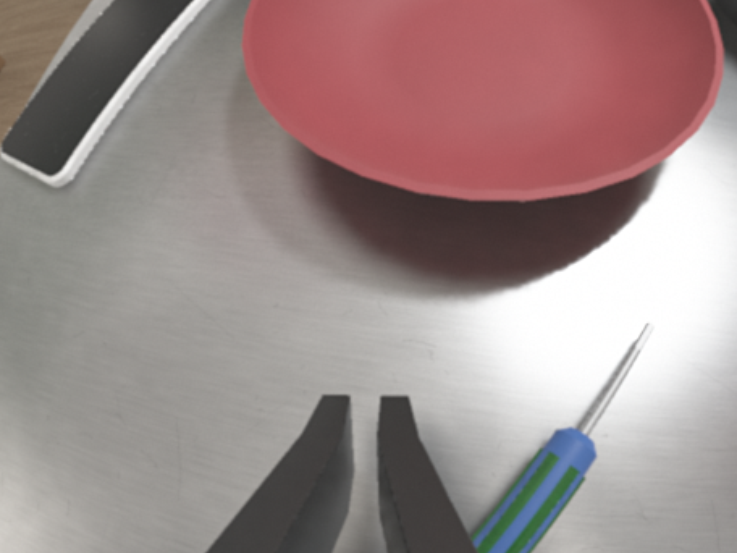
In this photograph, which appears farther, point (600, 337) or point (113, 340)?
point (113, 340)

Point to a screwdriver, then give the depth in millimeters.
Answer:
(548, 481), 126 millimeters

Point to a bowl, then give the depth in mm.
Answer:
(487,81), 190 mm

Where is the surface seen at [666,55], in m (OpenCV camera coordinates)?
(0.116, -0.088, 0.164)

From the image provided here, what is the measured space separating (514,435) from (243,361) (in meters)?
0.093

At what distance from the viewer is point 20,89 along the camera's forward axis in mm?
1370

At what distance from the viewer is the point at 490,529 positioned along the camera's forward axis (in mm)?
127

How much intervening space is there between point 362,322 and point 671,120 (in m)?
0.126

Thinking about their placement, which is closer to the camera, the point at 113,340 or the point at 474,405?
the point at 474,405

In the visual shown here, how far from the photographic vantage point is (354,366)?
16.3cm

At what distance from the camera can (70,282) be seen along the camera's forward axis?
195mm

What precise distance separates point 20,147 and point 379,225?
200 mm

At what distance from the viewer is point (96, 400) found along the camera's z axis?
17.4 centimetres

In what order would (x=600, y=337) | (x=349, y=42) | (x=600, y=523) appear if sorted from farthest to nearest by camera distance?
1. (x=349, y=42)
2. (x=600, y=337)
3. (x=600, y=523)

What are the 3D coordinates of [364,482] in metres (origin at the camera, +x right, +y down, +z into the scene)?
(-0.002, 0.064, 0.149)

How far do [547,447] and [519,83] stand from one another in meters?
0.138

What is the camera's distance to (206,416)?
0.165 metres

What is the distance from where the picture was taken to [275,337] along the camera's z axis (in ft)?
0.561

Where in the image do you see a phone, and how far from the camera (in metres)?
[99, 78], 0.227 metres

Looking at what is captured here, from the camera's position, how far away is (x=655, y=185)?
0.167 meters
